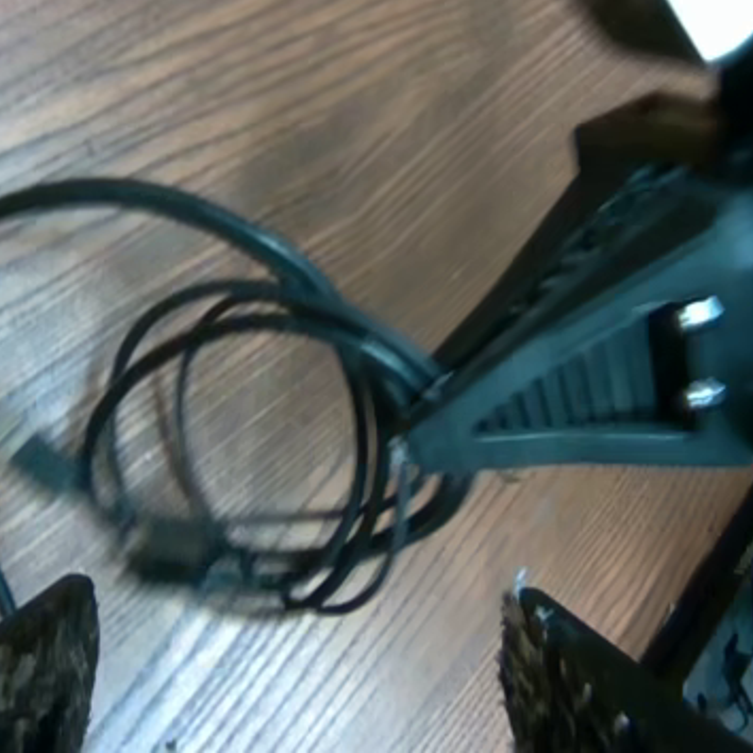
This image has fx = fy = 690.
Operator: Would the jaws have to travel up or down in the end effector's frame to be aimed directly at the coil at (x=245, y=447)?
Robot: down
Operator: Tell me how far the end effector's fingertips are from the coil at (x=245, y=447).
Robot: 162mm
